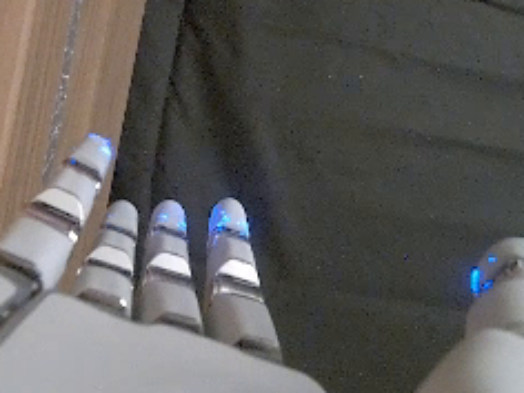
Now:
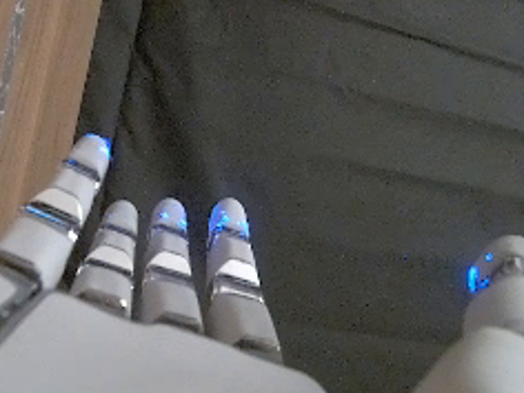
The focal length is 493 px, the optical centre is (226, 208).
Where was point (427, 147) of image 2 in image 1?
[484, 113]
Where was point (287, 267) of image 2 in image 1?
[343, 235]
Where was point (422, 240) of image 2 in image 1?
[478, 209]
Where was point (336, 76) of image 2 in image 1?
[388, 41]
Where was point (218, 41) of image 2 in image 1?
[267, 8]
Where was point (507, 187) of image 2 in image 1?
out of view
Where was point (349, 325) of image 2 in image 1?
[401, 295]
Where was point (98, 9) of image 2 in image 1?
out of view
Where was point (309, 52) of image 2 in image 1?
[360, 16]
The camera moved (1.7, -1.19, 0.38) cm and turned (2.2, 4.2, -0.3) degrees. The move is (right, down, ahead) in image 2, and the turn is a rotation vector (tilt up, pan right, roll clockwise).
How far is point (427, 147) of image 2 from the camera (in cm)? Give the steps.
In image 1: (484, 113)
Lens distortion: small, but non-square pixels can throw off triangulation
Depth ≈ 66.5 cm
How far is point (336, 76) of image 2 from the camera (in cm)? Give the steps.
In image 1: (388, 41)
Lens distortion: small, but non-square pixels can throw off triangulation
Depth ≈ 64.6 cm
